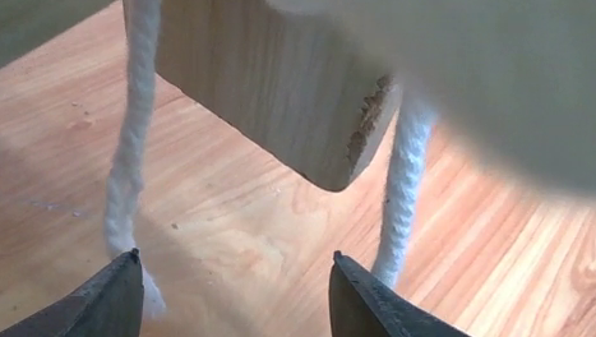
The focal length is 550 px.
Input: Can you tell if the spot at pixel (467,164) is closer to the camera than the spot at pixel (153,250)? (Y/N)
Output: N.
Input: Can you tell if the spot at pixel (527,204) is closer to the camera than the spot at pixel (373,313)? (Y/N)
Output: N.
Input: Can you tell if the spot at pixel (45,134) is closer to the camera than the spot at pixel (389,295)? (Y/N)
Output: N.
